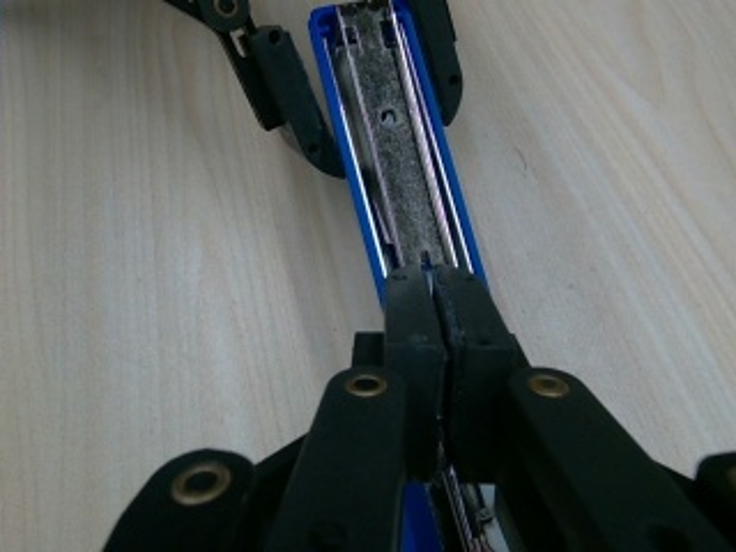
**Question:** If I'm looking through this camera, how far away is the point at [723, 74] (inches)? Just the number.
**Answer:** 7.3

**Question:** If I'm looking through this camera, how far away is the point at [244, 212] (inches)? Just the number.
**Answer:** 6.7

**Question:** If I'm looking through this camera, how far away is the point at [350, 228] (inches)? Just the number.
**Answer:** 6.5

